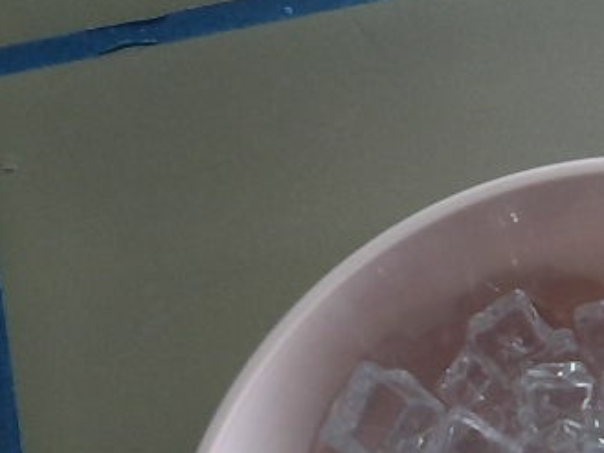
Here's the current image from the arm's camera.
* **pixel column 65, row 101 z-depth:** 31cm
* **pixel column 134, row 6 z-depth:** 31cm
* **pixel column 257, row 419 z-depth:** 19cm
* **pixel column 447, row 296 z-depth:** 21cm
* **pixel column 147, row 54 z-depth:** 30cm
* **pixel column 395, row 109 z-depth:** 29cm
